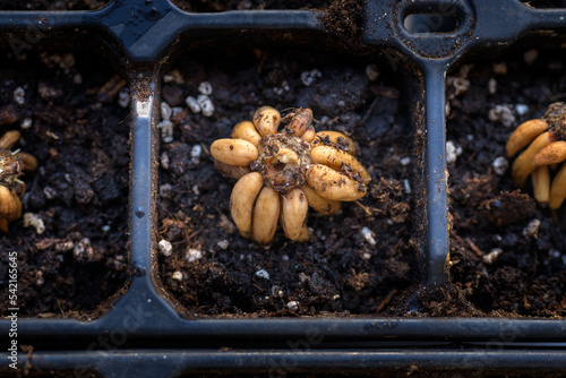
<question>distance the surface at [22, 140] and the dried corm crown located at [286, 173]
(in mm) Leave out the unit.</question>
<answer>61</answer>
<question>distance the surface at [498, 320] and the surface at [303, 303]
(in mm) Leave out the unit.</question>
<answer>39</answer>
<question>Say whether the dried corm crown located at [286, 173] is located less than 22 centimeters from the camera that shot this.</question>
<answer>Yes.</answer>
